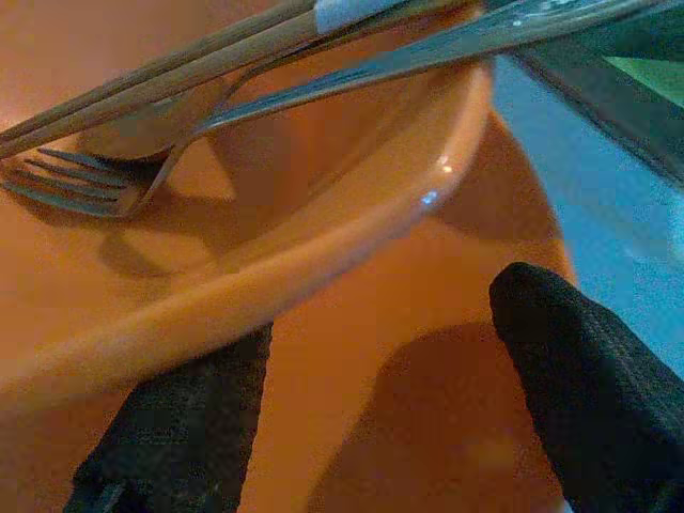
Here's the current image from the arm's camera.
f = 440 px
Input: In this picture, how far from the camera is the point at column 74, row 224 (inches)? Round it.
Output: Estimated at 5 inches.
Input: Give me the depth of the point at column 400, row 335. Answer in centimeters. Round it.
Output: Close to 11 centimeters.
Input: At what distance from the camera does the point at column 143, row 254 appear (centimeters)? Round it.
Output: Looks like 12 centimeters.
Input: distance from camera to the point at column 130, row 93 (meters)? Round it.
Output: Maybe 0.09 meters.
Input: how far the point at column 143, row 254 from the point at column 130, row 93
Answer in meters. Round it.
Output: Roughly 0.05 meters.
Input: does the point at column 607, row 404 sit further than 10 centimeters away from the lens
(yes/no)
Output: no
